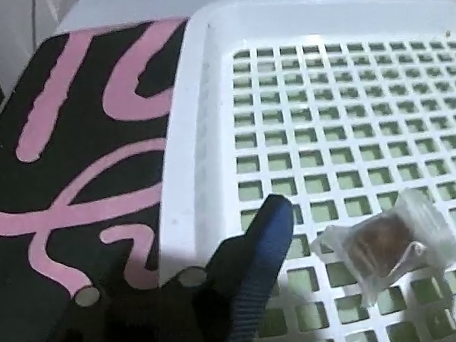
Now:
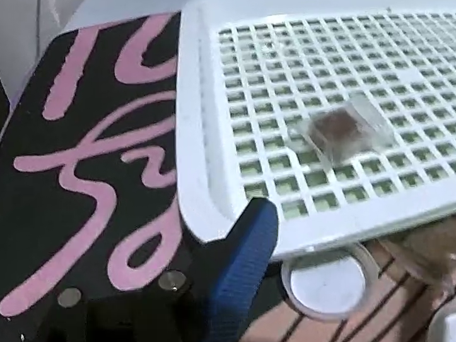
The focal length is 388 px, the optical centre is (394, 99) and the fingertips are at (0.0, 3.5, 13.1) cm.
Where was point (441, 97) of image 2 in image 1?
out of view
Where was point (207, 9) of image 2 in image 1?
[219, 22]
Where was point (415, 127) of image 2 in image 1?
out of view
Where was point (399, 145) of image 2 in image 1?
out of view
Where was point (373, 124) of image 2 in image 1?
[430, 229]
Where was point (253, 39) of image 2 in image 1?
[277, 69]
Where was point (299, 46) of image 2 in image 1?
[335, 84]
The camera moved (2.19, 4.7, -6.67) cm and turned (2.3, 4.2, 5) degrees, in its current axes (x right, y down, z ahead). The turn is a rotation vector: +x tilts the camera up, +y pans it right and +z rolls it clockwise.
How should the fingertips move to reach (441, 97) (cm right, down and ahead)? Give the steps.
In image 1: out of view, so can't triangulate
Depth ≈ 27.6 cm
Right of the camera = (x - centre x) · depth / focal length = (441 - 394) · 27.6 / 388 = 3.3 cm
Down from the camera = (y - centre y) · depth / focal length = (97 - 99) · 27.6 / 388 = -0.1 cm
Offset = (right, down, depth) - fingertips = (3.3, -0.1, 27.6) - (0.0, 3.5, 13.1) = (3.3, -3.6, 14.5) cm
Between the fingers? no
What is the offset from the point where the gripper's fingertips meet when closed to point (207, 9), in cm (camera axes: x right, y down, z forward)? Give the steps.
In image 1: (219, 22)
Lens distortion: too large to triangulate
Depth ≈ 29.8 cm
Right of the camera ≈ -16.0 cm
Down from the camera ≈ -7.7 cm
Offset = (right, down, depth) - fingertips = (-16.0, -7.7, 29.8) - (0.0, 3.5, 13.1) = (-16.0, -11.2, 16.7) cm
Between the fingers? no
